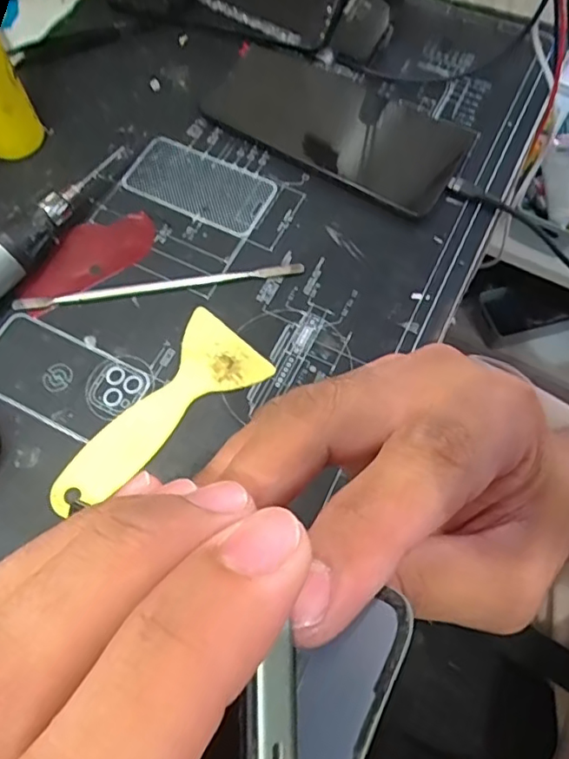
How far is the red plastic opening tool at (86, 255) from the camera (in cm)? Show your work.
Opposite edges: (18, 299), (152, 221)
Physical span across the line of sight ≈ 8.9 cm
Apparent span = √((152 - 18)² + (299 - 221)²) = 155 px
Focal length ≈ 570 px
Distance = focal length · physical span / apparent span = 570 · 8.9 / 155 = 32.7 cm
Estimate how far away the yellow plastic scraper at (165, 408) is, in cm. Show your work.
Opposite edges: (225, 325), (61, 519)
Physical span across the line of sight ≈ 12.9 cm
Apparent span = √((225 - 61)² + (519 - 325)²) = 254 px
Distance = focal length · physical span / apparent span = 570 · 12.9 / 254 = 28.9 cm
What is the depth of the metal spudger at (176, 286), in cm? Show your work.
Opposite edges: (12, 307), (304, 268)
Physical span across the line of sight ≈ 16.6 cm
Apparent span = √((304 - 12)² + (307 - 268)²) = 295 px
Distance = focal length · physical span / apparent span = 570 · 16.6 / 295 = 32.1 cm
